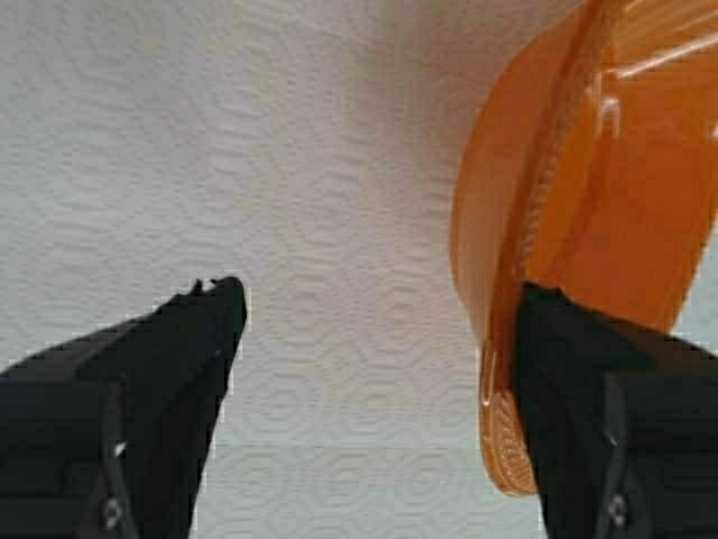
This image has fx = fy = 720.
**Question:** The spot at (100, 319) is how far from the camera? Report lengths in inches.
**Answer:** 8.2 in

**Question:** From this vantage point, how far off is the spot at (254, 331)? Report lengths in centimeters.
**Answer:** 23.0 cm

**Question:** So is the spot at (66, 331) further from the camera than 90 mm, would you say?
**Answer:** Yes

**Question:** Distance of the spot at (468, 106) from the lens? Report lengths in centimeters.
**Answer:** 22.4 cm

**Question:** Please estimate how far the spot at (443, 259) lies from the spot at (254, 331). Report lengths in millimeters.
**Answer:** 67 mm

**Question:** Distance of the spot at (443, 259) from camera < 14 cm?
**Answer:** No

